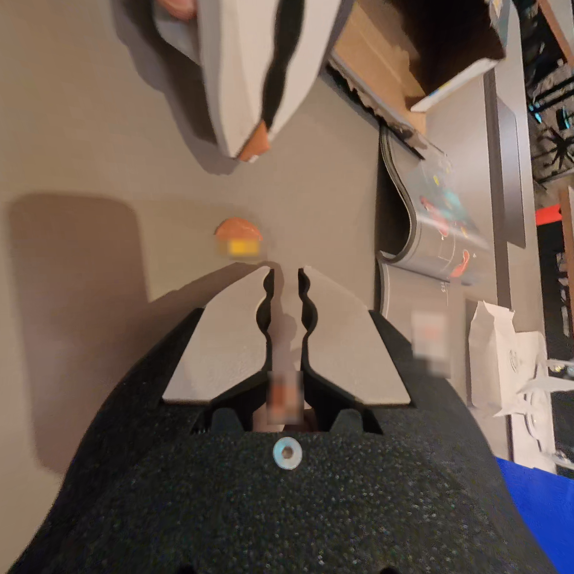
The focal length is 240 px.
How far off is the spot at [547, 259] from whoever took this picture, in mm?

Estimated at 1271 mm.

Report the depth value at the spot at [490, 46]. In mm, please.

Around 217 mm.

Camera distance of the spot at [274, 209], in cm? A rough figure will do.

It's 17 cm away.

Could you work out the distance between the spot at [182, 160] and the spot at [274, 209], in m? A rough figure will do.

~0.06 m

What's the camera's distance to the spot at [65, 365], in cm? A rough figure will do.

Roughly 11 cm from the viewpoint.

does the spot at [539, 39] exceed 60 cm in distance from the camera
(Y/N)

Y.

